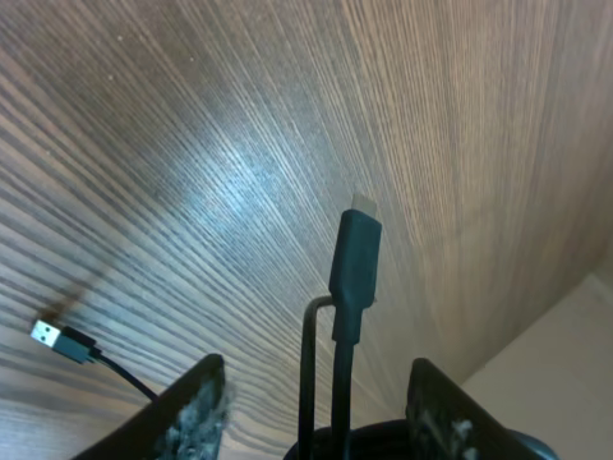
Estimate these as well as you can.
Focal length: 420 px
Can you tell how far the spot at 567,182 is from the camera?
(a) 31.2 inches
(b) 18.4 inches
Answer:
(b)
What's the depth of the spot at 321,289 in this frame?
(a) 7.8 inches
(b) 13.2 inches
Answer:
(b)
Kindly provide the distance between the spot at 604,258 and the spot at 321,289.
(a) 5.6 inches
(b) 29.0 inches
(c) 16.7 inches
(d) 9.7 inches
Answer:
(b)
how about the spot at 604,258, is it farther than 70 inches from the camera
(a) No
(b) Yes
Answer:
(a)
